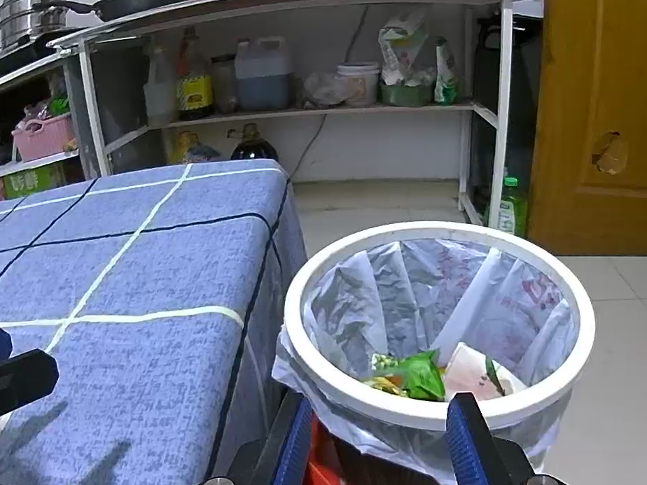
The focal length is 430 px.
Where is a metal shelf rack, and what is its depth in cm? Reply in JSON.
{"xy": [307, 107], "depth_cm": 111.4}
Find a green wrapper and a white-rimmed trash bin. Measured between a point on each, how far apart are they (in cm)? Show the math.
Green wrapper: pixel (418, 375), depth ≈ 40.5 cm
White-rimmed trash bin: pixel (578, 312), depth ≈ 31.0 cm
Difference across the image ≈ 13.2 cm
Depth difference = 40.5 − 31.0 = 9.5 cm
Total distance = √(difference across the image² + depth difference²) = √(13.2² + 9.5²) = 16.3 cm
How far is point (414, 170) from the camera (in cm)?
141.6
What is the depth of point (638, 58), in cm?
84.2
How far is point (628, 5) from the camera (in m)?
0.759
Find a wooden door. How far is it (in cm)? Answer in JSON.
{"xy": [643, 59], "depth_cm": 84.1}
